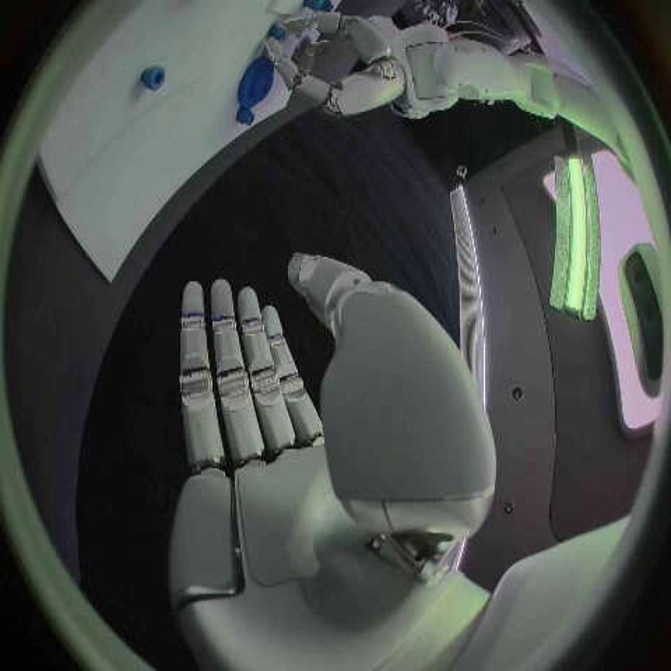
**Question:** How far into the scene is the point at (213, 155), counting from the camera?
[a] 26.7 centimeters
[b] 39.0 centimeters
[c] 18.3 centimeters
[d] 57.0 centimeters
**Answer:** [c] 18.3 centimeters

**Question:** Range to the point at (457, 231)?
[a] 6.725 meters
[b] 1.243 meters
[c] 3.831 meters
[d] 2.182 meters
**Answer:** [d] 2.182 meters

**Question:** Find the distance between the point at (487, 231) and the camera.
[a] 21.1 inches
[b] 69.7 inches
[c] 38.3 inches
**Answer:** [b] 69.7 inches

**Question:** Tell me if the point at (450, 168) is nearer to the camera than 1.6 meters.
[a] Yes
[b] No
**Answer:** [b] No

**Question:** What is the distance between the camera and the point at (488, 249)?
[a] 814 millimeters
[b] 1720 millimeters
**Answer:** [b] 1720 millimeters

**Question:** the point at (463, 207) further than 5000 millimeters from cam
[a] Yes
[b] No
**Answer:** [b] No

